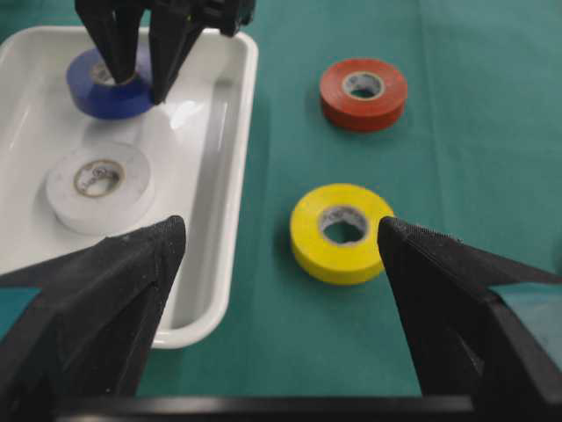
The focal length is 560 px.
### How far does the camera sit from the surface at 282,377, in cm? Round it.
35

### Using depth, how far is the surface at 496,271 from the surface at 282,377, in cm? Round it.
26

### From this vantage point, how far off is the surface at 496,271, in cm? Round it.
11

### Checking: how far is the surface at 44,394 from my camera right now, in cm? Round it.
9

